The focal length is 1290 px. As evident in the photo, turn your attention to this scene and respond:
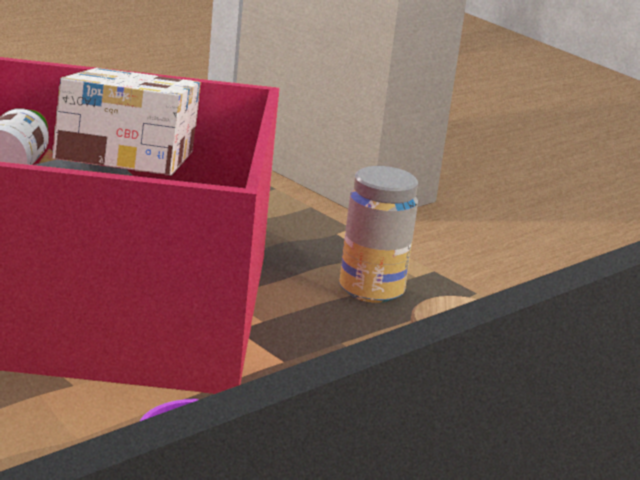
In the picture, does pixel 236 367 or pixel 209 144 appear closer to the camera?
pixel 236 367

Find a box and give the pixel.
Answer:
(126, 120)

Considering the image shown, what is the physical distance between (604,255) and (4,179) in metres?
0.44

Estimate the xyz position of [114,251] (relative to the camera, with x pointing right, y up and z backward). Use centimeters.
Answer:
(-15.2, -0.9, -95.1)

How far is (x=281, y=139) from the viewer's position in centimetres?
320.3

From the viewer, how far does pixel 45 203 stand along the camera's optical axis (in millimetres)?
937

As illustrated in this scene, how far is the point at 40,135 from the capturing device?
1080 mm

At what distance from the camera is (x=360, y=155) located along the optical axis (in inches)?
118.27

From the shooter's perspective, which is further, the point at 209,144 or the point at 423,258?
the point at 423,258

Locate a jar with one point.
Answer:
(379,234)

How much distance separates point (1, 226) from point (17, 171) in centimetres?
4.6

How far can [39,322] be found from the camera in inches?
38.47

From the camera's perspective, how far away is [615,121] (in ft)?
12.94

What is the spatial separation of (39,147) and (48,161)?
1.4 centimetres

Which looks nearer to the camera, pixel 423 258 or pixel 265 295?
pixel 265 295

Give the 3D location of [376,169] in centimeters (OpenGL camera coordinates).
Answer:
(5.1, 6.4, -116.1)

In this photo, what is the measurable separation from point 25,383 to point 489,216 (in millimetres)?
2248

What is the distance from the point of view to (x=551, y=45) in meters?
4.70

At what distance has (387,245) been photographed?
114.1 cm
